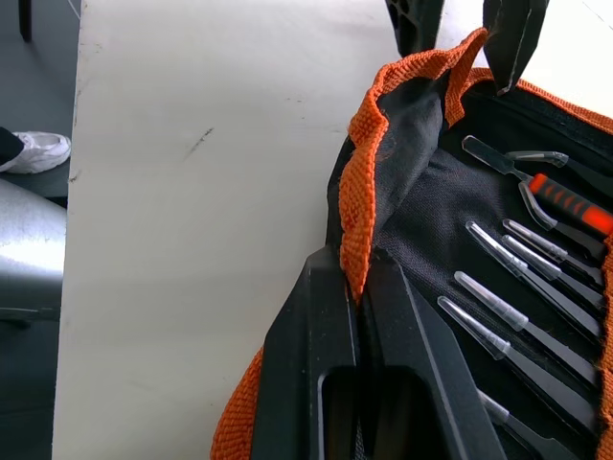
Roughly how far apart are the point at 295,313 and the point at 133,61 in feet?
0.496

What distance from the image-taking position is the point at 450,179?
0.151m

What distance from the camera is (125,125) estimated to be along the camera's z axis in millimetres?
146

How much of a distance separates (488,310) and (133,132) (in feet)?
0.468

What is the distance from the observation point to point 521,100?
0.173m

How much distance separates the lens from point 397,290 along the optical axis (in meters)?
0.067

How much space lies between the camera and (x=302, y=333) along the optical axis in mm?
63

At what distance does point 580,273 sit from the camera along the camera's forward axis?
141mm

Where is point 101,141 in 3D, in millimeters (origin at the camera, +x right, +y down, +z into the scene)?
(-76, -32, 139)

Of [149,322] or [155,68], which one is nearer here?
[149,322]

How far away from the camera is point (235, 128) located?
159mm

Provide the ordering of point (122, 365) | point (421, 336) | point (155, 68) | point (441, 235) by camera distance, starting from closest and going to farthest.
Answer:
point (421, 336), point (122, 365), point (441, 235), point (155, 68)

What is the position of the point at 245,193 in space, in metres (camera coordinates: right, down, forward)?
(-0.022, -0.013, 0.139)

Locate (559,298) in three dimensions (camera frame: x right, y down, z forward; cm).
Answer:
(8.9, 2.5, 13.0)

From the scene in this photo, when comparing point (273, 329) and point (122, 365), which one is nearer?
point (273, 329)

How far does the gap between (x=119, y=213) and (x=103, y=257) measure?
0.056 feet

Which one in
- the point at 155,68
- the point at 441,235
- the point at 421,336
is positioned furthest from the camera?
the point at 155,68

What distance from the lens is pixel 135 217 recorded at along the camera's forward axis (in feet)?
0.407

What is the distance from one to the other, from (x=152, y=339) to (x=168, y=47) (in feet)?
0.450

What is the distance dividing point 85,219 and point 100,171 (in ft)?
0.070

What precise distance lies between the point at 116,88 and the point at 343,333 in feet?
0.480

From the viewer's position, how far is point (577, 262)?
14.2cm

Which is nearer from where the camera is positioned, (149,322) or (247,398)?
(247,398)
